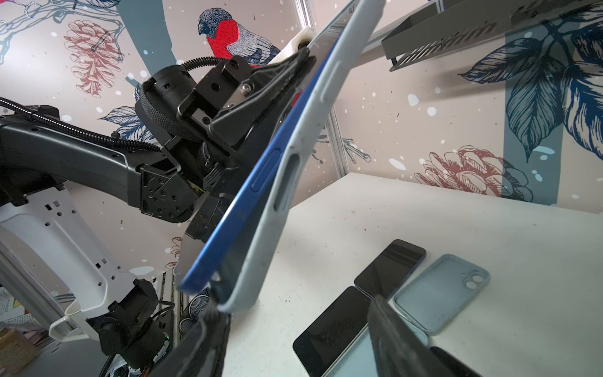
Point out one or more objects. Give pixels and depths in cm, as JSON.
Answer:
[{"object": "pale grey phone case", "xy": [303, 156], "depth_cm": 8.3}, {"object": "empty light-blue case", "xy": [440, 294], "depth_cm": 34.7}]

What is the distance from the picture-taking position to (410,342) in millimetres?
67

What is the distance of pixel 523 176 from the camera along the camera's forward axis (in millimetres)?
463

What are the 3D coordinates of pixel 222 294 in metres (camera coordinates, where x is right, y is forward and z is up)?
(-0.026, 0.071, -0.034)

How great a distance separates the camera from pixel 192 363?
6.2 cm

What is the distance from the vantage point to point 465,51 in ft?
1.533

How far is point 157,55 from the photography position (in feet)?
1.996

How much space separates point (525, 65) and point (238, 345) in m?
0.726

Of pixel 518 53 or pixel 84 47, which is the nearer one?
pixel 518 53

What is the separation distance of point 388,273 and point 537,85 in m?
0.435

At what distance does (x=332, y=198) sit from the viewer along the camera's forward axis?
0.768 meters

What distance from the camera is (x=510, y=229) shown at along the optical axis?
0.412m

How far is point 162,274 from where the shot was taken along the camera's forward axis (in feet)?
2.253

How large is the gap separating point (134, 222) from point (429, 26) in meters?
0.849

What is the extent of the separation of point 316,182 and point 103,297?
2.401 feet

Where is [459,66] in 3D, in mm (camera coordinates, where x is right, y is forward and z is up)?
(365, 485, 254)

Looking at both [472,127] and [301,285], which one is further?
[472,127]
